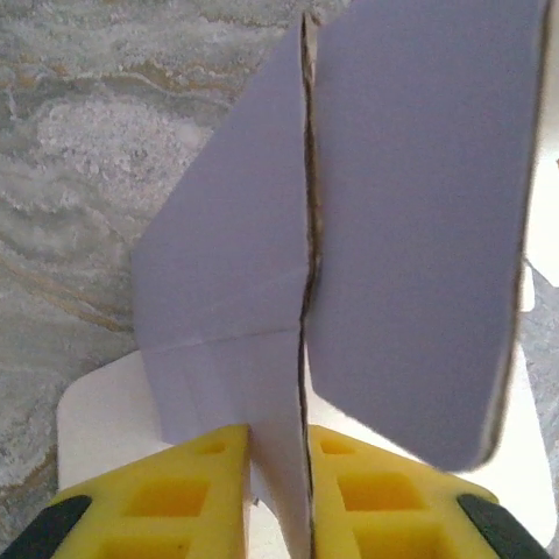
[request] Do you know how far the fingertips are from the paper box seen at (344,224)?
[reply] 2.1 in.
